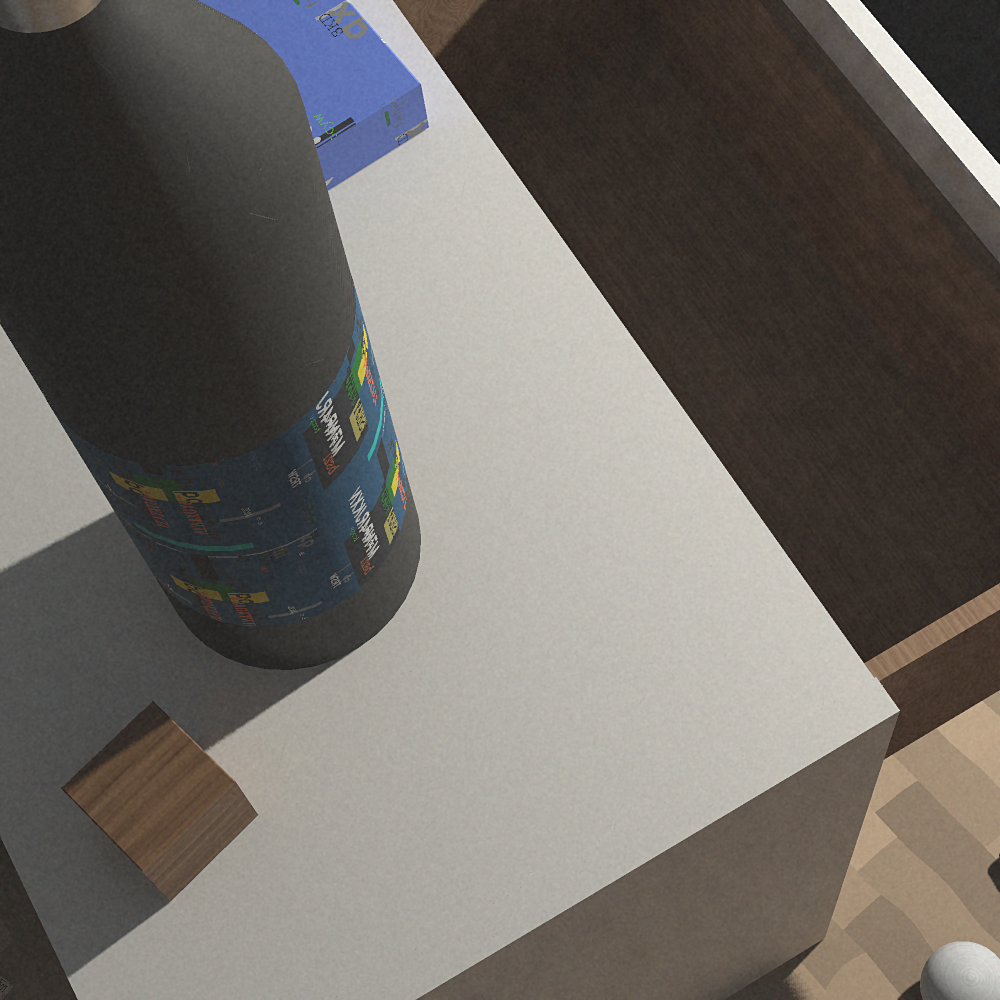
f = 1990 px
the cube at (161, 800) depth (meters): 0.598
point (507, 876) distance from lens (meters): 0.619
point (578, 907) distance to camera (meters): 0.618
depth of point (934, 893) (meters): 0.936
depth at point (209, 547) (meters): 0.561
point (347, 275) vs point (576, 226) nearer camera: point (347, 275)
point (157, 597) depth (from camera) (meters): 0.667
